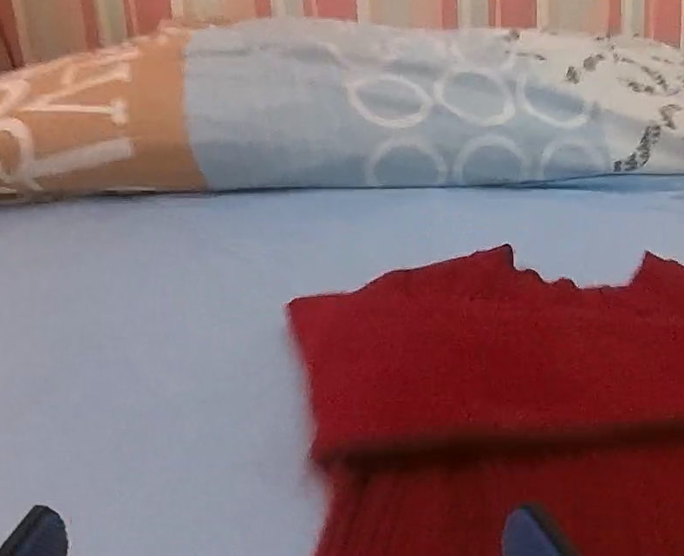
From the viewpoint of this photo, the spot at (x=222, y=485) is 24.7 centimetres away.
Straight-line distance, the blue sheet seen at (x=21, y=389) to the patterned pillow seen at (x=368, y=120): 44.0 centimetres.
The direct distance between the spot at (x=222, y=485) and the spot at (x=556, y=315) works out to 23.8 centimetres.
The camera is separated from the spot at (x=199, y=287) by 42.5 centimetres.
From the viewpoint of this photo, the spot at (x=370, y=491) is 23.2 centimetres away.
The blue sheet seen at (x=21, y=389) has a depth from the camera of 31.4 centimetres.
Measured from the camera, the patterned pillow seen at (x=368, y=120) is 57.8 centimetres away.
